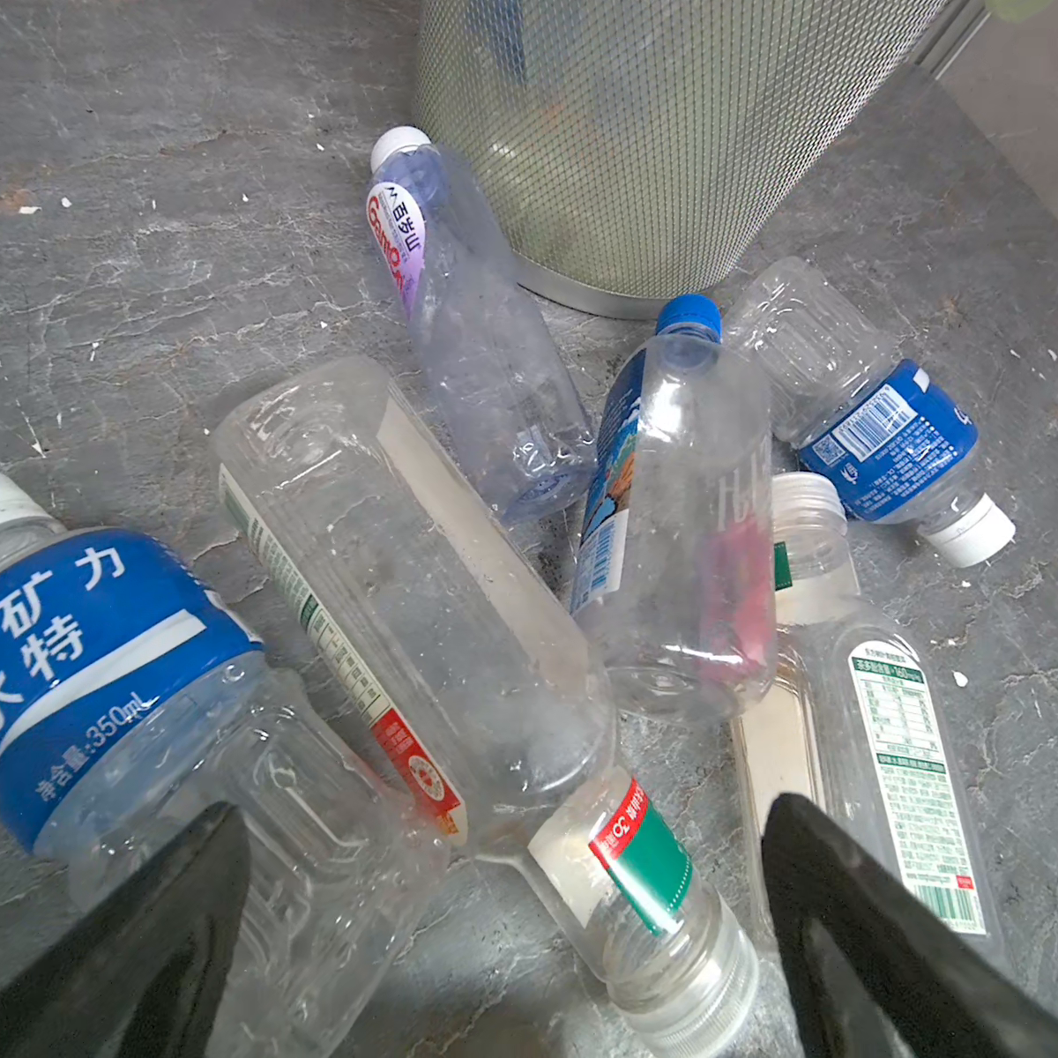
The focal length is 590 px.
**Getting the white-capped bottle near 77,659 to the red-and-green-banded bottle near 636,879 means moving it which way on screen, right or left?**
right

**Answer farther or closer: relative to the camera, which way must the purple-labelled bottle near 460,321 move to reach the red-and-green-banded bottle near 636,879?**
closer

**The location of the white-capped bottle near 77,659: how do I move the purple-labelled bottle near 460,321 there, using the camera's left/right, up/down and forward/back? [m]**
left: 0.075 meters; down: 0.097 meters; back: 0.100 meters

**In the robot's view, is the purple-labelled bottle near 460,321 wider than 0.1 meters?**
no

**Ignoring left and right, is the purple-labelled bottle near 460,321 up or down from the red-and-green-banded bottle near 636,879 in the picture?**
up

